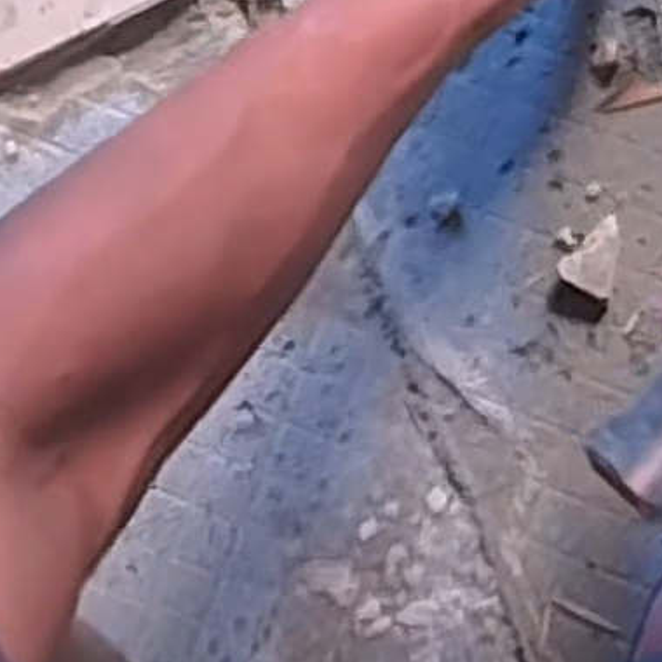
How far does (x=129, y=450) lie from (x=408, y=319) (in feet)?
0.872

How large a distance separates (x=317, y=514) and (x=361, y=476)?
27mm

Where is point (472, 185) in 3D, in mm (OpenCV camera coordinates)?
(63, -65, 570)

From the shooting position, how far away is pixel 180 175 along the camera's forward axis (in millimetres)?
345

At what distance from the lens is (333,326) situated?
59.2 cm

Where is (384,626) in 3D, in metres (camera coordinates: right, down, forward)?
(0.026, 0.133, 0.603)

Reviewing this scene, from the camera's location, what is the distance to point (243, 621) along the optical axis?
2.026ft

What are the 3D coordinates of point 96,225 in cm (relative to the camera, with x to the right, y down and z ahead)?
(-5.7, -2.7, 32.9)

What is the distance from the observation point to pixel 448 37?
0.418 m

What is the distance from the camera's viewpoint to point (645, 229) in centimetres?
55.2

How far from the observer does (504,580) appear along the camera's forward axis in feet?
1.922

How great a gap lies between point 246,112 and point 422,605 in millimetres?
302

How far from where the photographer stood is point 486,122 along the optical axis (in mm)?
565

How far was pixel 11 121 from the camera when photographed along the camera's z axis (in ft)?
2.019

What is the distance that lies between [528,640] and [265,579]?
0.404ft

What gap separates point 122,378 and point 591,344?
290 millimetres

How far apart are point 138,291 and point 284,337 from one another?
0.275 m

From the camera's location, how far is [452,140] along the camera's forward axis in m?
0.570
